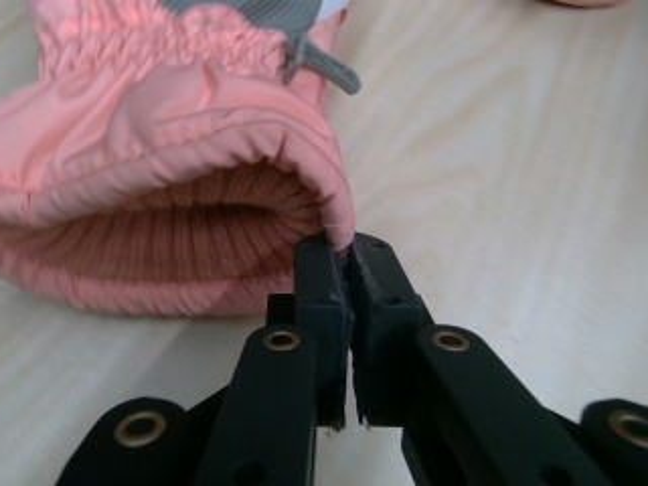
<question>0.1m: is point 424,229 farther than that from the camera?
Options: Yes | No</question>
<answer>Yes</answer>
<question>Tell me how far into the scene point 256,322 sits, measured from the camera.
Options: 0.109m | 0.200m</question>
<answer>0.109m</answer>
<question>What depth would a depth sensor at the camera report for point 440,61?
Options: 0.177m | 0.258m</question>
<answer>0.177m</answer>
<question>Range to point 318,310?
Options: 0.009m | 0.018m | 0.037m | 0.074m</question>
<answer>0.074m</answer>
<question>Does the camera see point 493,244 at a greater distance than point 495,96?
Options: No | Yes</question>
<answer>No</answer>
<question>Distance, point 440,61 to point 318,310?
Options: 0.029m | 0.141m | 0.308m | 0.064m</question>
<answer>0.141m</answer>
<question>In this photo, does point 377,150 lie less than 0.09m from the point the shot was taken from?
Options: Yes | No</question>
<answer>No</answer>
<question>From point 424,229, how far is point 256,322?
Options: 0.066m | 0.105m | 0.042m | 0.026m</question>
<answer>0.066m</answer>
